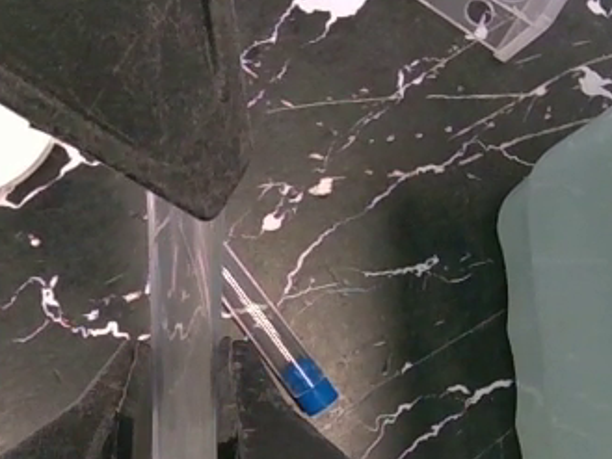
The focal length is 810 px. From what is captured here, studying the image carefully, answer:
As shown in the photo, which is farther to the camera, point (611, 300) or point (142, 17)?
point (611, 300)

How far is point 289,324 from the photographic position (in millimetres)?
280

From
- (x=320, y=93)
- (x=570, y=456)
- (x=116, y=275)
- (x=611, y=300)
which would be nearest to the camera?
(x=611, y=300)

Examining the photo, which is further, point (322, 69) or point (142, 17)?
point (322, 69)

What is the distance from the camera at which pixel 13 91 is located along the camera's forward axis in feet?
0.302

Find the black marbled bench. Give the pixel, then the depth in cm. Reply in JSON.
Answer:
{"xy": [406, 275], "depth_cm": 28.9}

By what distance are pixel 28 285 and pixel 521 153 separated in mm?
182

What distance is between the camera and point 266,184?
0.934ft

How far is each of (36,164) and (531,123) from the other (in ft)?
0.581

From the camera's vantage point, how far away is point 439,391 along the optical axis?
0.286 m

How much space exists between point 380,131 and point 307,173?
31mm

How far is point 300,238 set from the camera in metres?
0.284

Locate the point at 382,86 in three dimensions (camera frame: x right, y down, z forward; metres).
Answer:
(0.026, -0.051, 0.297)

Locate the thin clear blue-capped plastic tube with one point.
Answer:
(186, 275)

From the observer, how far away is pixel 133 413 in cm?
10.5

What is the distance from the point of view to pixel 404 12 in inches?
11.88

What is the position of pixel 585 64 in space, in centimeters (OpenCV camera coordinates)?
(10.2, -6.1, 31.1)

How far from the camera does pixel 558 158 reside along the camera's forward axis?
237 millimetres

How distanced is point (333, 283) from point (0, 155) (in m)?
0.121
